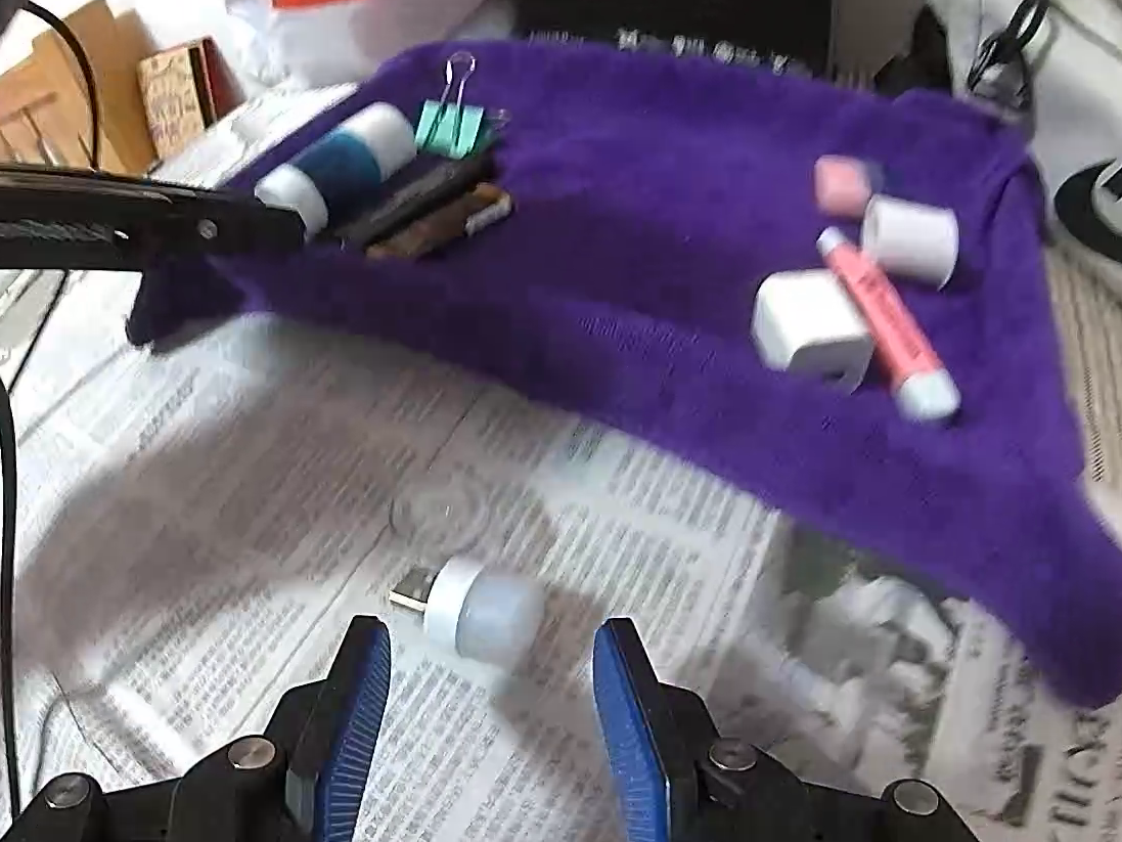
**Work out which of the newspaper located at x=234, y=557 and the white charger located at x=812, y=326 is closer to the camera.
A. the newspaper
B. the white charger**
B.

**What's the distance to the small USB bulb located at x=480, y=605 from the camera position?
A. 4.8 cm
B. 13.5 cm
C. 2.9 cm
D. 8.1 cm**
B.

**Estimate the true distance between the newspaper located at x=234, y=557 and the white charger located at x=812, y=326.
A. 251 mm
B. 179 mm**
B.

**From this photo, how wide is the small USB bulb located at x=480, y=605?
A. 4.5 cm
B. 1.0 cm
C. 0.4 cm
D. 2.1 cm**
D.

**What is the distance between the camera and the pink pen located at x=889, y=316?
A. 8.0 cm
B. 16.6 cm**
B.

